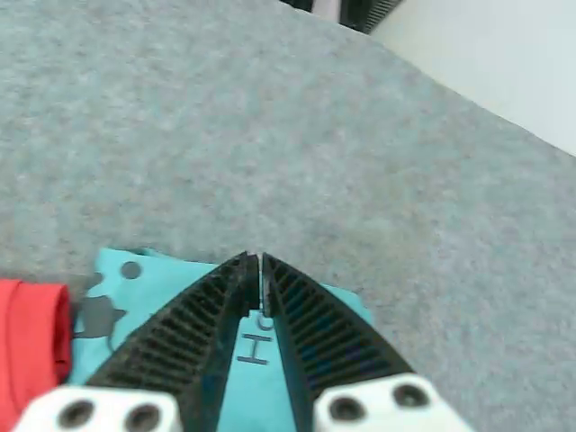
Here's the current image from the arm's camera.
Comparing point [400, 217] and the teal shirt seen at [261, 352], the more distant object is point [400, 217].
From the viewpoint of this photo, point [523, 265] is 36.1 cm away.
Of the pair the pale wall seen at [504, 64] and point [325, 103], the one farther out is the pale wall seen at [504, 64].
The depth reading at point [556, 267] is 37.8 cm.
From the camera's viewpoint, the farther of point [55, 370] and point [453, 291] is point [453, 291].
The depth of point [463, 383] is 31.1 cm.
